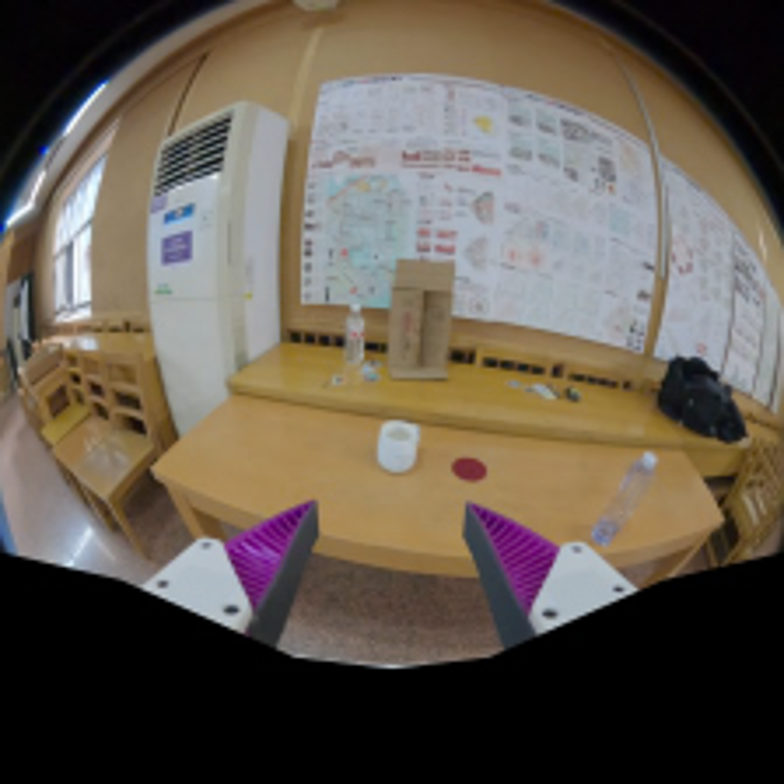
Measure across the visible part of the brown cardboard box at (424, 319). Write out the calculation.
Physical size ≈ 22.2 cm
Opposite edges: (389, 317), (449, 322)
Size in the image = √((449 − 389)² + (322 − 317)²) = 60 px
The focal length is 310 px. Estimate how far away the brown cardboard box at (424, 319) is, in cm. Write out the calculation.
Distance = focal length × physical size ÷ size in the image = 310 × 22.2 ÷ 60 = 114.7 cm
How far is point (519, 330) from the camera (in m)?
1.22
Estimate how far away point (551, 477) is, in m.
0.71
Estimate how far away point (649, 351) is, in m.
1.11
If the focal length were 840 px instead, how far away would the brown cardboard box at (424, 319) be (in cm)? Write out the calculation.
Distance = focal length × physical size ÷ size in the image = 840 × 22.2 ÷ 60 = 310.8 cm
